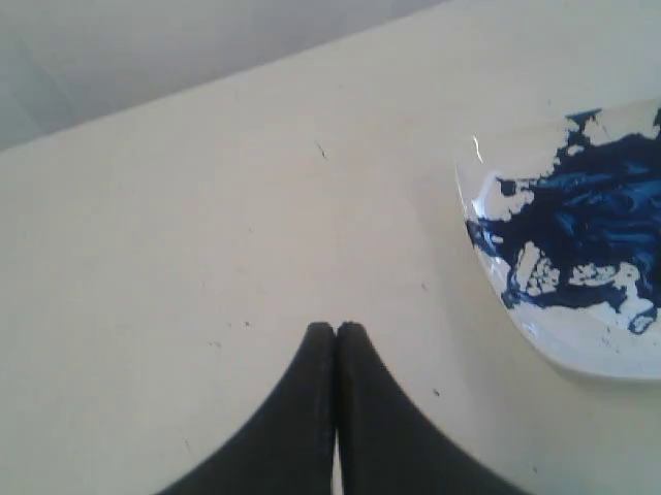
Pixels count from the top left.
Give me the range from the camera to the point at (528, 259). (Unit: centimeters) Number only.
33.1
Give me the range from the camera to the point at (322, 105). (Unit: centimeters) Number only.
56.6
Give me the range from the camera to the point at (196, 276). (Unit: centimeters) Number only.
39.1
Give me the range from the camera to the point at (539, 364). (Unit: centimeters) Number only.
27.9
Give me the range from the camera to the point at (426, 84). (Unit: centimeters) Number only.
55.2
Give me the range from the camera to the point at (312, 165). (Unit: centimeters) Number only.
47.6
